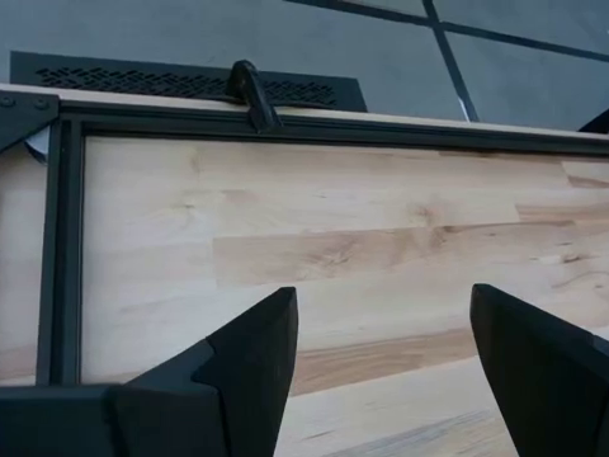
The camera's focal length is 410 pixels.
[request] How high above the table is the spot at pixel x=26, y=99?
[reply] approximately 1.6 centimeters
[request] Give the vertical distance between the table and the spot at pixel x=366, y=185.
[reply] approximately 0.0 centimeters
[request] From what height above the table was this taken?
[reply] approximately 31.6 centimeters
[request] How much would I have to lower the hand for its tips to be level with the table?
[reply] approximately 22.1 centimeters
